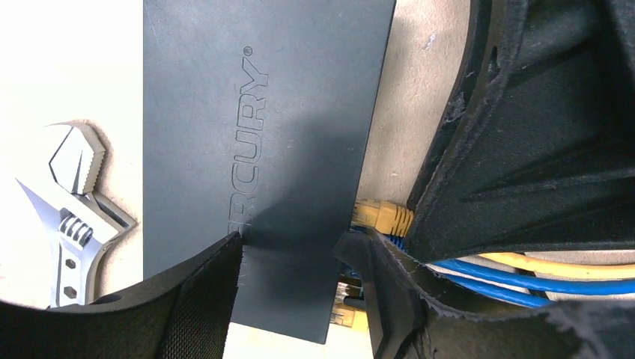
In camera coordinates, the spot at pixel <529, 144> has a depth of 9.2 centimetres.
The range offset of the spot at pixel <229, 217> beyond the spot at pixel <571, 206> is 4.8 centimetres.
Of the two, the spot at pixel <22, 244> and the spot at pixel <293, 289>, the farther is the spot at pixel <22, 244>.
